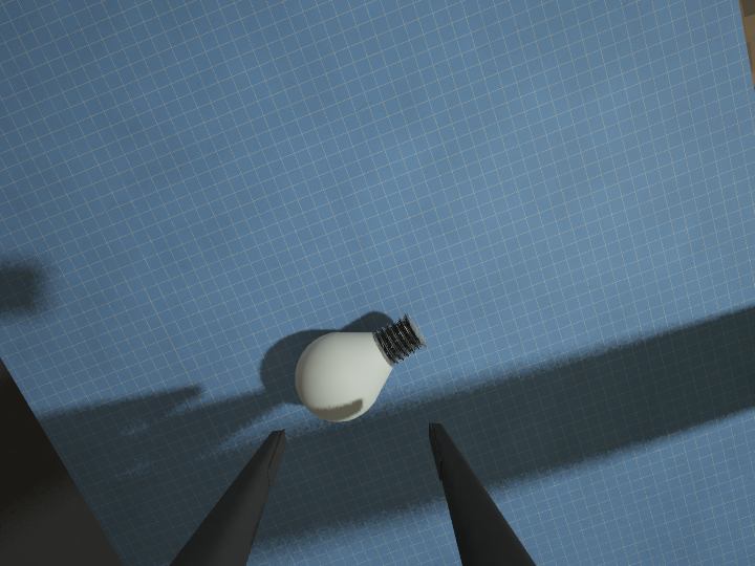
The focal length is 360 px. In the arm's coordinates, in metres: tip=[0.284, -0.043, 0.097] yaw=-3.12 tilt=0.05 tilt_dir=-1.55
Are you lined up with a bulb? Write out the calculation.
Bulb: at (352, 368)
Spot straight below the gripper: (360, 392)
Error right in the image: about -0.004 m
Error up in the image: about 0.013 m
Image right, in the arm's axes = (cos(yaw), sin(yaw)) = (cos(-3.12), sin(-3.12)) = (-1.000, -0.022)
Image up, in the arm's axes = (-sin(yaw), cos(yaw)) = (0.022, -1.000)
Move = error right * image right + error up * image up = -0.004 * (-1.000, -0.022) + 0.013 * (0.022, -1.000) = (0.004, -0.013) m
New position = tip + move = (0.284, -0.043) + (0.004, -0.013) = (0.288, -0.056) m
Length of the move = sqrt(0.004^2 + (-0.013)^2) = 0.014 m
Lined up (within 0.02 m)? 0.014 < 0.02, so yes
